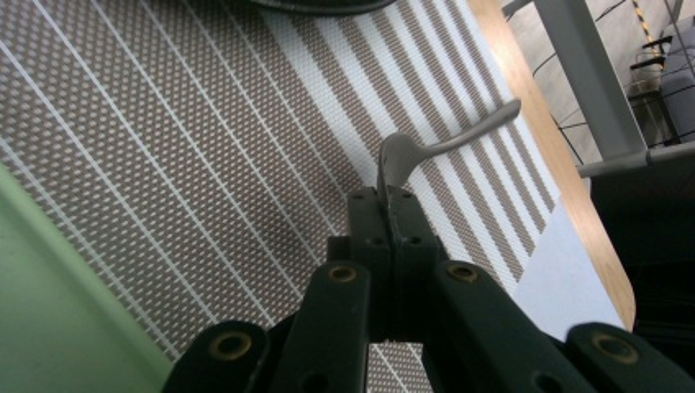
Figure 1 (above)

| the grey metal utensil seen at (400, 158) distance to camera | 6.0in. |
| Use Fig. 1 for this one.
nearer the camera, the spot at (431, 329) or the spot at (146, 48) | The spot at (431, 329). |
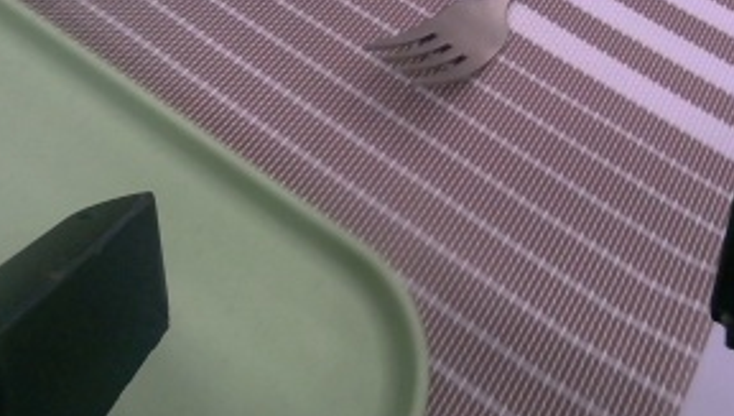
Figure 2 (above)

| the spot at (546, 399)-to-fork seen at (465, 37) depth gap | 1.2in. |
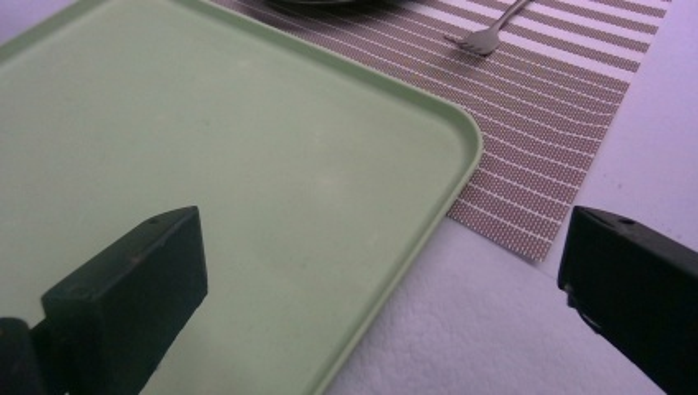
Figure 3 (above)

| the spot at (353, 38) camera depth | 11.0in. |
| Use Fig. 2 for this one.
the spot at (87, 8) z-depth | 6.5in. |
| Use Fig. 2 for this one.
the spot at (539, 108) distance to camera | 6.4in. |
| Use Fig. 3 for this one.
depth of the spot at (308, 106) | 9.5in. |
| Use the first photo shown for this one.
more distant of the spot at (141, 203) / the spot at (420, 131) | The spot at (420, 131). |
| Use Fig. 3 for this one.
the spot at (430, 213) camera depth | 7.6in. |
